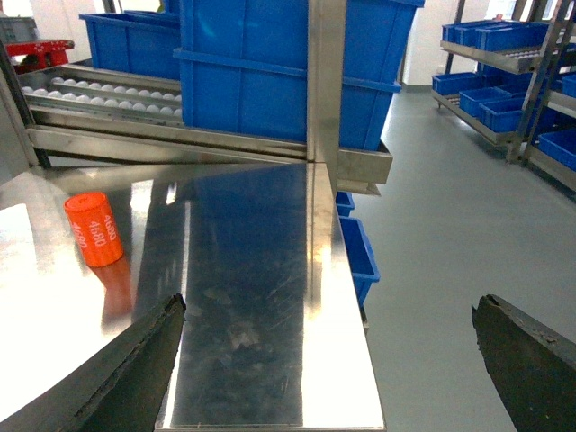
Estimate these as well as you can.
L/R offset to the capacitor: 25.0 cm to the left
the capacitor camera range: 42.4 cm
